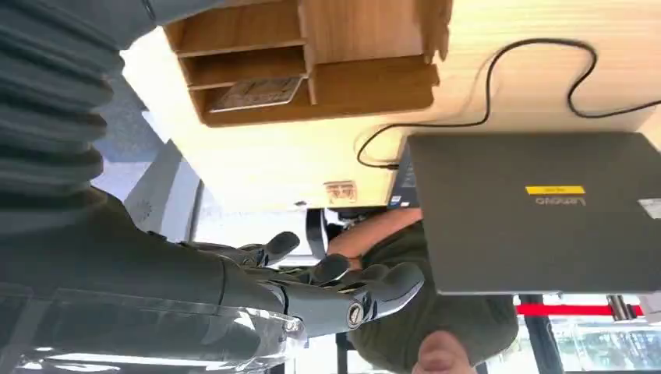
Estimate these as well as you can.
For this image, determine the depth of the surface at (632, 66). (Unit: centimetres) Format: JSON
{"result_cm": 39.9}

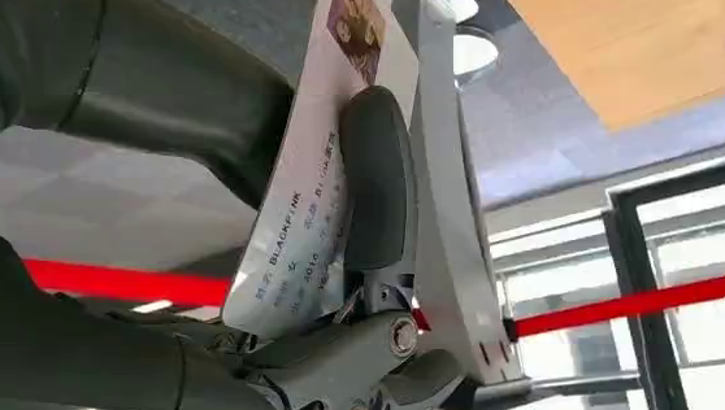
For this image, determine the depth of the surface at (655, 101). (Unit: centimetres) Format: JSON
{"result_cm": 48.6}

